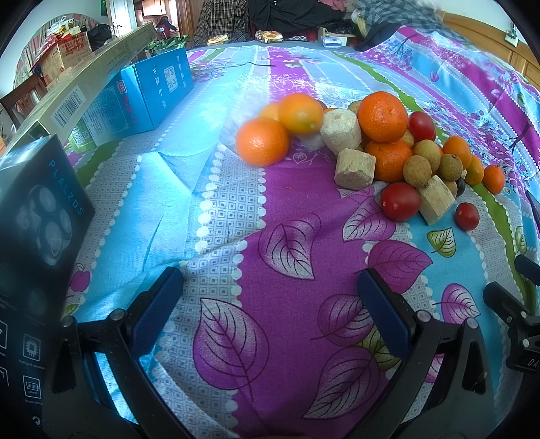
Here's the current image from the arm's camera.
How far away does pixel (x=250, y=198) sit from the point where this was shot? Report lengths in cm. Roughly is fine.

13 centimeters

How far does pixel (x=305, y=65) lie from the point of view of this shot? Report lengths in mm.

388 millimeters

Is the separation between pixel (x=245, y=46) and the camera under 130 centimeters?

Yes

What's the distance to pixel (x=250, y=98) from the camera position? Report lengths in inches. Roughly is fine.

9 inches

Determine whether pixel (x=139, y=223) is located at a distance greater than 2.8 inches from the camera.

Yes

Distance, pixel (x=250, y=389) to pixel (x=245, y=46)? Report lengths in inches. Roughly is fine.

37 inches

